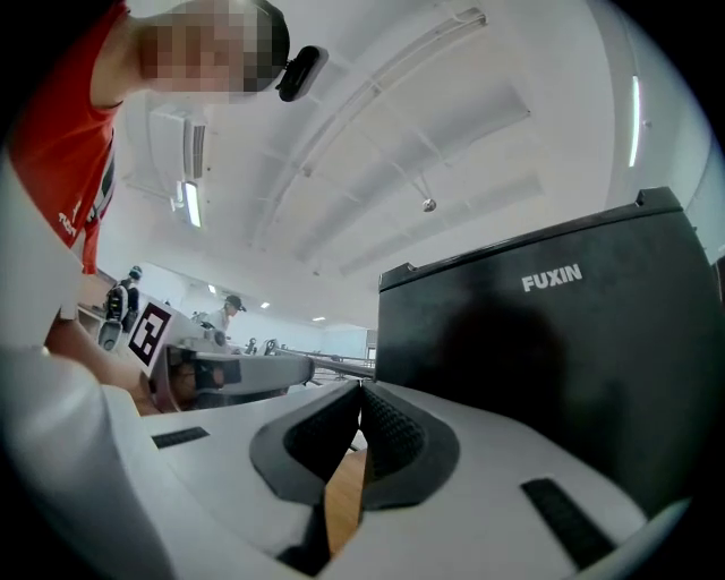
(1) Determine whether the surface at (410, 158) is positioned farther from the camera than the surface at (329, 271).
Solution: No
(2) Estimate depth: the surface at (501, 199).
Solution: 245 cm
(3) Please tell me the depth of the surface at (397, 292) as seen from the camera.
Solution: 21 cm
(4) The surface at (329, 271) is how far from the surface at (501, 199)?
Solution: 497 cm
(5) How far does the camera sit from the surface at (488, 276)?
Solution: 13 cm
